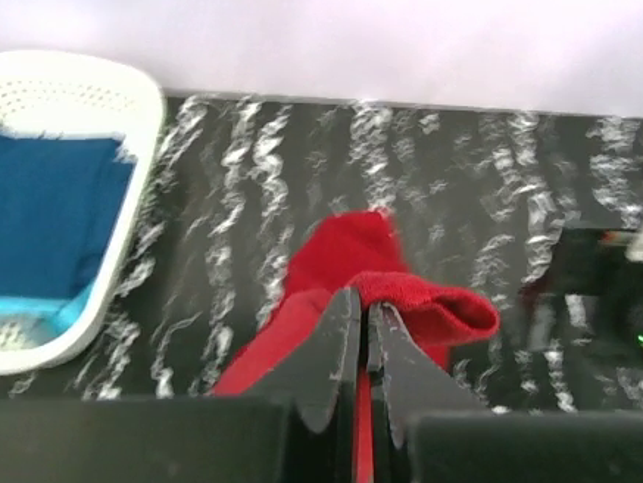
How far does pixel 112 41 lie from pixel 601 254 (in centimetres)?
60.6

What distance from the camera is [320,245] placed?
67.4 centimetres

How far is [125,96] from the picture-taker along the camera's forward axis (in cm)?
70.1

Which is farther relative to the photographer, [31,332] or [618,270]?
[31,332]

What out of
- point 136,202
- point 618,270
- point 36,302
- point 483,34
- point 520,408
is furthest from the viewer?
point 483,34

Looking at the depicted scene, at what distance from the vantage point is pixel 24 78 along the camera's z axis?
2.326ft

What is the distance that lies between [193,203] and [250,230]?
0.079m

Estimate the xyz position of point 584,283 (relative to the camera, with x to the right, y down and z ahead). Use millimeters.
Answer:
(178, 28, 373)

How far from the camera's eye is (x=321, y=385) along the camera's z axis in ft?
0.282

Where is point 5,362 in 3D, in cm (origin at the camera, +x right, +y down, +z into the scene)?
(-28.1, 10.8, 54.0)

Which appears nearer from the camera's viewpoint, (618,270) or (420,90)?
(618,270)

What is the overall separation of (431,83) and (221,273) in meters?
0.364

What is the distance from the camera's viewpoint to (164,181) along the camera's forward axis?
724mm

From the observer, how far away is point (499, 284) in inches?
26.35

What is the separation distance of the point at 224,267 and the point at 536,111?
47.9cm

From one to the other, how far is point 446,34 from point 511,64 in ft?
0.334

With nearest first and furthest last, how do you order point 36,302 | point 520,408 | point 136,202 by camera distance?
point 520,408, point 36,302, point 136,202

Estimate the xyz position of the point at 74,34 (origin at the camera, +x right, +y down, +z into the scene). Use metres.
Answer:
(-0.290, -0.244, 0.698)

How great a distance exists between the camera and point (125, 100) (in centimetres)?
70.3

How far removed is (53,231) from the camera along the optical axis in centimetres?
59.7

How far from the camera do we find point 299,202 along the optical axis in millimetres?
714

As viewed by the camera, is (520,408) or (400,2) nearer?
(520,408)

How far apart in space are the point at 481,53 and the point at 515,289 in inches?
11.55
